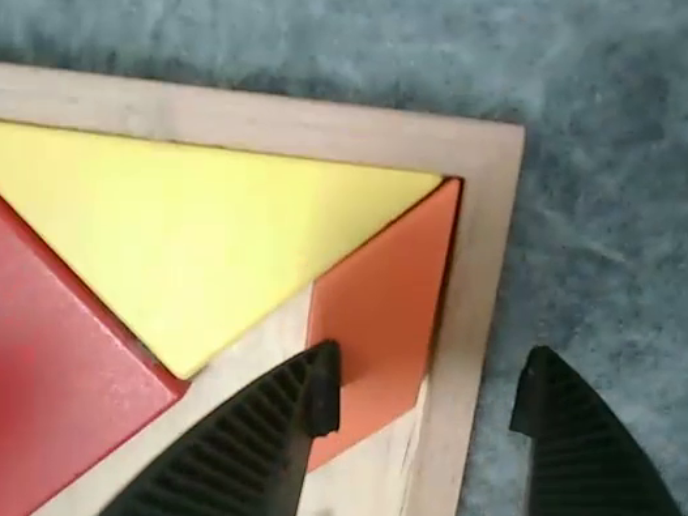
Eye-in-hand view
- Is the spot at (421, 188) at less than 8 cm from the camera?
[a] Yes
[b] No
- b
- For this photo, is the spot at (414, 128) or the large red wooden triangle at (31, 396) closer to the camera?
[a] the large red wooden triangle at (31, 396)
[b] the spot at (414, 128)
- b
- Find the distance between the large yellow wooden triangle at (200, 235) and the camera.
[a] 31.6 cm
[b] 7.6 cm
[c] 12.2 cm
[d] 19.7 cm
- c
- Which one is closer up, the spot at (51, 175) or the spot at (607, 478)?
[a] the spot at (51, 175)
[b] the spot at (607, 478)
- b
